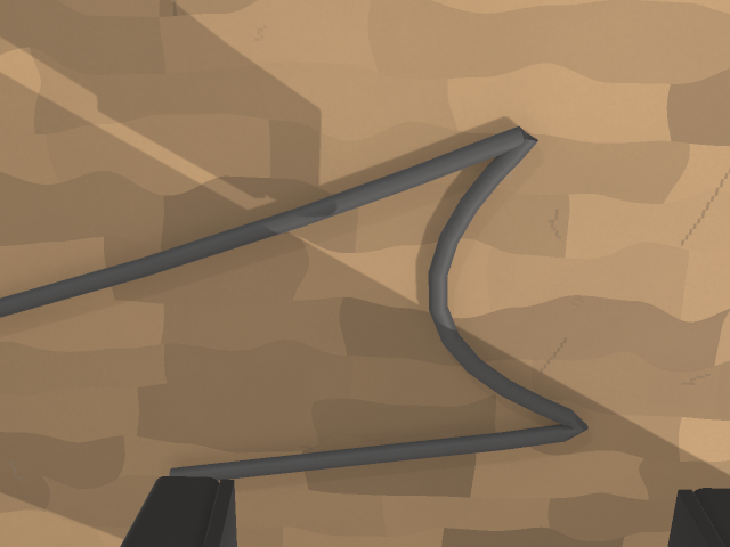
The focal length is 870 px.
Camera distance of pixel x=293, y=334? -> 18.7 cm
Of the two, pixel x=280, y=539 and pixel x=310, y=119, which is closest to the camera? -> Pixel x=310, y=119
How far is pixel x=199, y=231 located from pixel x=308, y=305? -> 2.8 cm
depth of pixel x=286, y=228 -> 17.3 cm
